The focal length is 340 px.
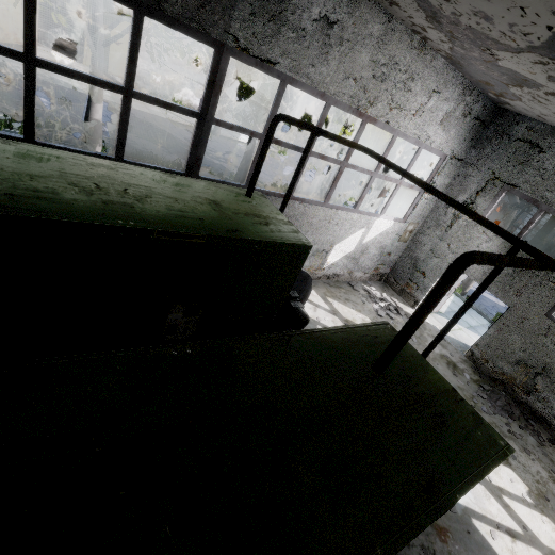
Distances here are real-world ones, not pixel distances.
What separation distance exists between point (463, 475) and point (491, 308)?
16939 millimetres

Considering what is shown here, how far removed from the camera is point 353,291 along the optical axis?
12130mm

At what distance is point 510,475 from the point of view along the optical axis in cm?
738

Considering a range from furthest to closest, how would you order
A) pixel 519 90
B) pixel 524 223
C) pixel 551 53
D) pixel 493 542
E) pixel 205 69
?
pixel 524 223 → pixel 205 69 → pixel 519 90 → pixel 493 542 → pixel 551 53

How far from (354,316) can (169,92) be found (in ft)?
80.9

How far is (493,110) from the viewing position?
10.8 metres

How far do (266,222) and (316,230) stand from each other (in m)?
4.46

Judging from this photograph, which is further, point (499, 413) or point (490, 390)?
point (490, 390)

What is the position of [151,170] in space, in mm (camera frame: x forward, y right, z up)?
(5850, -2070, 1748)

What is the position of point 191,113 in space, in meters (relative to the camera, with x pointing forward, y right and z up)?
(6.63, -1.60, 3.05)

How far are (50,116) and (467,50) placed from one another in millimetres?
14125

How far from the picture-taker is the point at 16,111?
45.8 ft

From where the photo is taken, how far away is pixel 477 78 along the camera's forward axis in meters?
8.81

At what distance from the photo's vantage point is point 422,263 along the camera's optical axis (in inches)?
499

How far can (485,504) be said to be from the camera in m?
6.43

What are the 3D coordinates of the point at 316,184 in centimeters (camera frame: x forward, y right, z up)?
(2407, 279, 639)

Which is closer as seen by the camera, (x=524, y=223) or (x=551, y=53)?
(x=551, y=53)

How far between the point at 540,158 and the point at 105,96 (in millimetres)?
22082

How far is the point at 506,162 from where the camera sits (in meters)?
10.5

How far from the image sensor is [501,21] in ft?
16.6

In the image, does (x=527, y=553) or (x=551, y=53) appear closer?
(x=551, y=53)

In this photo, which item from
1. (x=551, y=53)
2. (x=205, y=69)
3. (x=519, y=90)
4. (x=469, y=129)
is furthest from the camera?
(x=205, y=69)

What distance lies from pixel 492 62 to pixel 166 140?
51.7 feet
